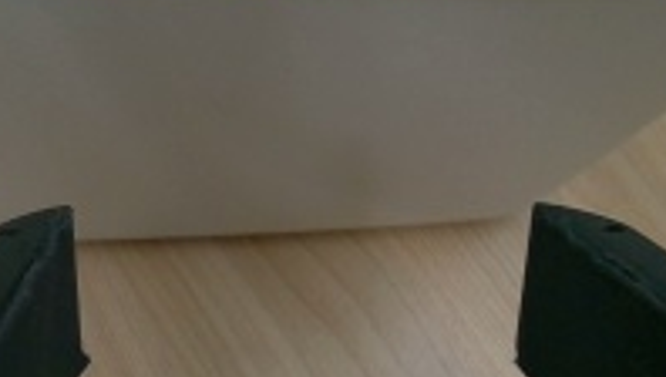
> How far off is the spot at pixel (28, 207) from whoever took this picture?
About 7.8 inches.
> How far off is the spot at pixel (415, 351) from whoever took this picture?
About 10.2 inches.
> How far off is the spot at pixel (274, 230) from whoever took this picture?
About 9.8 inches.
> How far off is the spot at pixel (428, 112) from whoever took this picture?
About 7.2 inches.
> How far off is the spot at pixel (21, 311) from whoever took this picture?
About 2.9 inches.
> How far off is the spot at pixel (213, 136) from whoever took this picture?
About 6.9 inches.
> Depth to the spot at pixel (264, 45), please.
About 5.5 inches.
